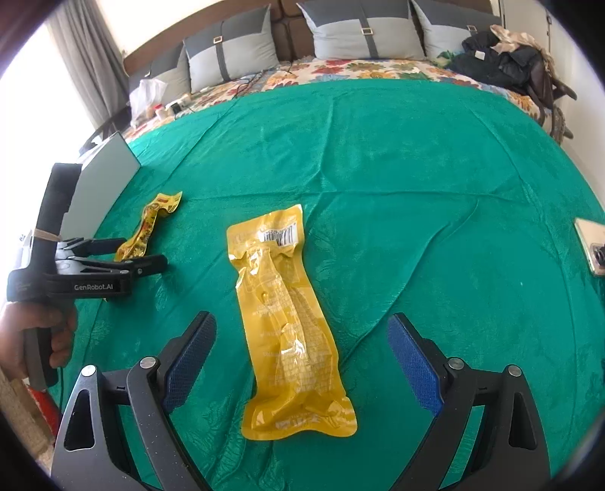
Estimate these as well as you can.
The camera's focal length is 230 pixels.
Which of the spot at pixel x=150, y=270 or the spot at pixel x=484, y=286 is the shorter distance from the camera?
The spot at pixel x=484, y=286
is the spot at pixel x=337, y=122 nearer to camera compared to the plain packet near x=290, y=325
No
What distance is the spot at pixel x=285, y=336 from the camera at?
0.128 m
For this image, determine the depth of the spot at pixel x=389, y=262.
0.158 m
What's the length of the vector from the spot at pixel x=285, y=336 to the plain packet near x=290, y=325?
0.007 m
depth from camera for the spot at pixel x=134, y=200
0.312 m
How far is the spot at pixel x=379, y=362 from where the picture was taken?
0.123 m
